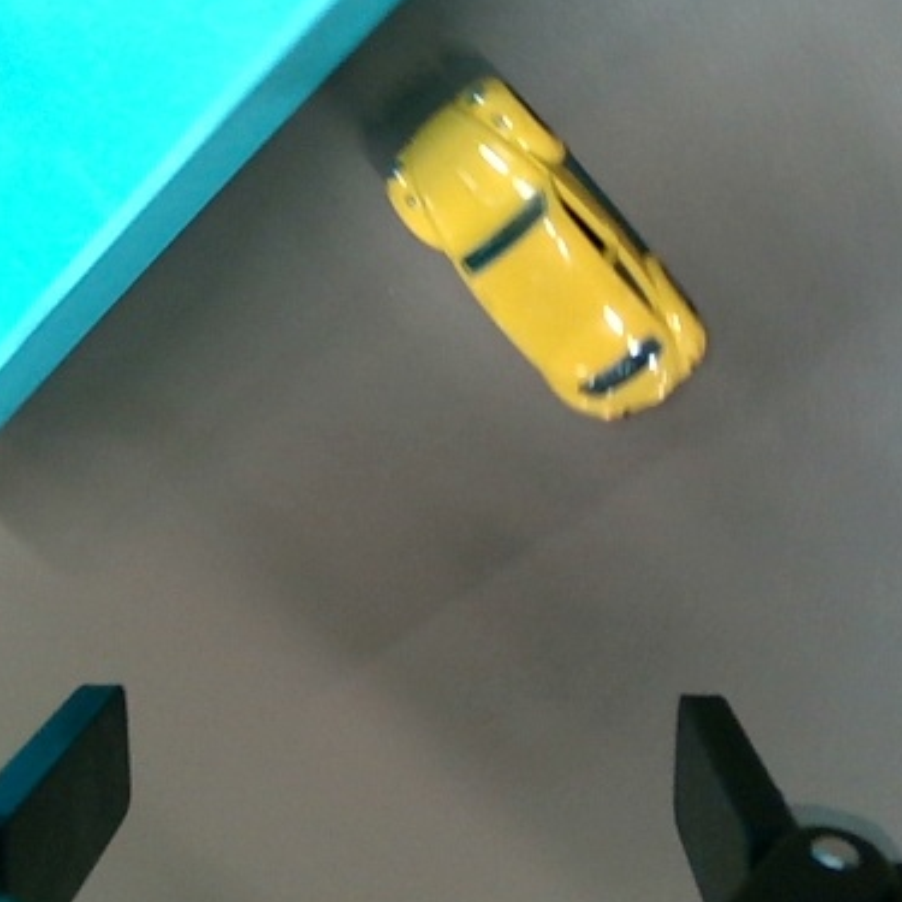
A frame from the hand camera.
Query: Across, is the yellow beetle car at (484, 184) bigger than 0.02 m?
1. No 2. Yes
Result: 2.
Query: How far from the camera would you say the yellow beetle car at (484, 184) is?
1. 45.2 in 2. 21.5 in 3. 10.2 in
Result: 3.
